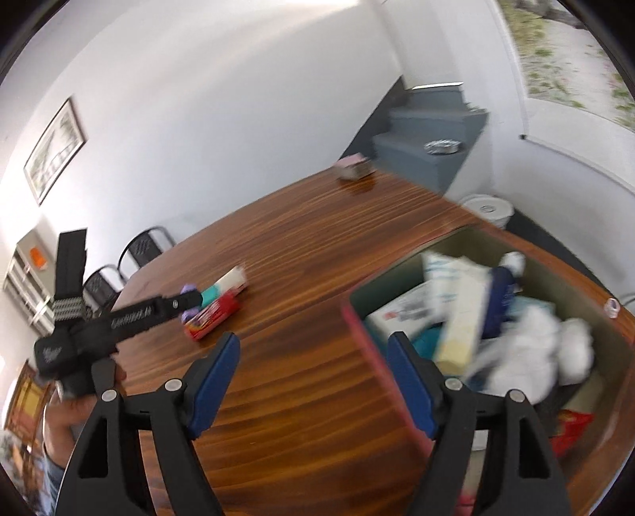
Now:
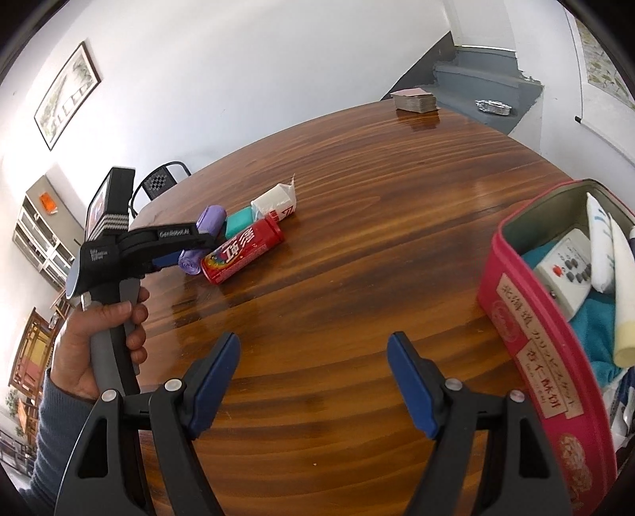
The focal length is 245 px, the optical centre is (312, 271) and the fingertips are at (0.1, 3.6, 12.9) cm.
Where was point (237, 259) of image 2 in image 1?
[208, 323]
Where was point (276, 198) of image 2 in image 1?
[232, 279]
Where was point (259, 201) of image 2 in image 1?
[221, 281]
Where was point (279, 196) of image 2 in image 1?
[234, 277]
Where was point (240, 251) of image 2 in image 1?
[210, 318]
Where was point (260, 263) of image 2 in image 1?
[224, 325]
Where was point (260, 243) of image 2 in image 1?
[223, 311]
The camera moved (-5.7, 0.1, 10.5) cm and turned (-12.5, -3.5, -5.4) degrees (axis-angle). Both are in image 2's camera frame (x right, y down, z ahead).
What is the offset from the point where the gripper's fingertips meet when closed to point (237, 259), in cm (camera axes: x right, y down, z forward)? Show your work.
Match in image 1: (208, 323)
Lens distortion: too large to triangulate
Depth ≈ 23.5 cm
Right of the camera ≈ -7.5 cm
Down from the camera ≈ -1.2 cm
Offset = (right, down, depth) - fingertips = (-7.5, -1.2, 23.5) - (0.1, 3.6, 12.9) = (-7.6, -4.8, 10.6) cm
Between the fingers? no
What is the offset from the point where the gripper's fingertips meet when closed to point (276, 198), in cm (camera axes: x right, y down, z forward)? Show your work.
Match in image 1: (232, 279)
Lens distortion: too large to triangulate
Depth ≈ 26.1 cm
Right of the camera ≈ -4.0 cm
Down from the camera ≈ -8.1 cm
Offset = (right, down, depth) - fingertips = (-4.0, -8.1, 26.1) - (0.1, 3.6, 12.9) = (-4.1, -11.7, 13.2) cm
Between the fingers? no
